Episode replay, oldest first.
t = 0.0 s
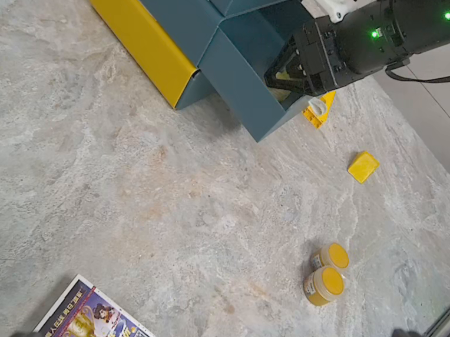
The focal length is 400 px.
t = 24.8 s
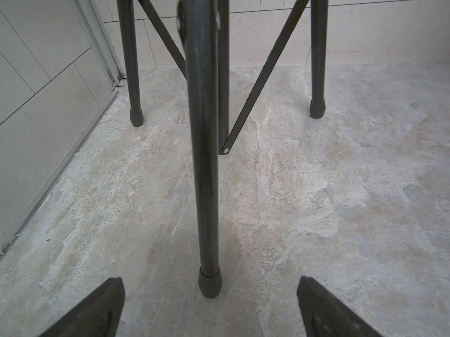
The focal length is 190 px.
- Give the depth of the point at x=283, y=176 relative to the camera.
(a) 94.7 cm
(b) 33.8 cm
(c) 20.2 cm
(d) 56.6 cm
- (c) 20.2 cm
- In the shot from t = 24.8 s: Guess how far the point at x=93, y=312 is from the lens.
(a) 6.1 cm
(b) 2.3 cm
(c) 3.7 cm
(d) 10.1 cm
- (a) 6.1 cm
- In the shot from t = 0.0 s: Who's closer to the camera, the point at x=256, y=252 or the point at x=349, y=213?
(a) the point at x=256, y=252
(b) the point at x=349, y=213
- (a) the point at x=256, y=252
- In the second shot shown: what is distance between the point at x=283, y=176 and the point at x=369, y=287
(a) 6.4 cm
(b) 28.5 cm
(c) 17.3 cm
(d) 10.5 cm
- (d) 10.5 cm
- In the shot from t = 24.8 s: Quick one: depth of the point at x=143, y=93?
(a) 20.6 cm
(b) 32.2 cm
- (b) 32.2 cm
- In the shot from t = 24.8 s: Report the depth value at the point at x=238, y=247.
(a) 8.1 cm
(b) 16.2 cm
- (b) 16.2 cm
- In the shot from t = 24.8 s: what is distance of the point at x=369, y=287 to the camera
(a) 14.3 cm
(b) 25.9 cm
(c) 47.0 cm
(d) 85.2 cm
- (a) 14.3 cm
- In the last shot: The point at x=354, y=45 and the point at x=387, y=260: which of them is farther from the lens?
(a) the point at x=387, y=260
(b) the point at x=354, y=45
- (b) the point at x=354, y=45
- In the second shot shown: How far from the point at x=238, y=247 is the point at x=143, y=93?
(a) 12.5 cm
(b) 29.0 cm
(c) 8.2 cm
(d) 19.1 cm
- (b) 29.0 cm
